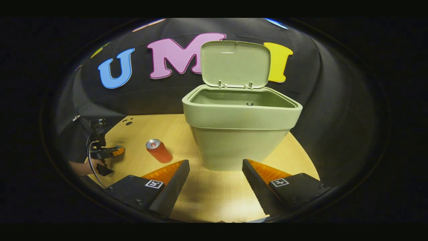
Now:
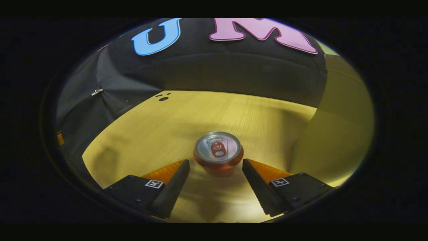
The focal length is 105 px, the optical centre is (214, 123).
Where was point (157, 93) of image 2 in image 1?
[123, 118]
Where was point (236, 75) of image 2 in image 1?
[173, 101]
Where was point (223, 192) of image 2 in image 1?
hidden
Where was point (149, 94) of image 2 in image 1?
[117, 119]
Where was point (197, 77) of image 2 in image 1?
[149, 105]
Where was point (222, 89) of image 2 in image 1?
[167, 111]
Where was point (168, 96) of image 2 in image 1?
[131, 121]
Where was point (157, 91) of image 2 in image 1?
[122, 116]
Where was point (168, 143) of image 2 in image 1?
[137, 152]
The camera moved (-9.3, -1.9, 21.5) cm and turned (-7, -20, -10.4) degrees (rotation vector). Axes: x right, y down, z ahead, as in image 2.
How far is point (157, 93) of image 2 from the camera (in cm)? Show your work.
In image 1: (123, 118)
Lens distortion: too large to triangulate
Estimated depth: about 67.5 cm
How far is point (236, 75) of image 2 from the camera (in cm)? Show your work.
In image 1: (173, 101)
Lens distortion: too large to triangulate
Estimated depth: about 40.7 cm
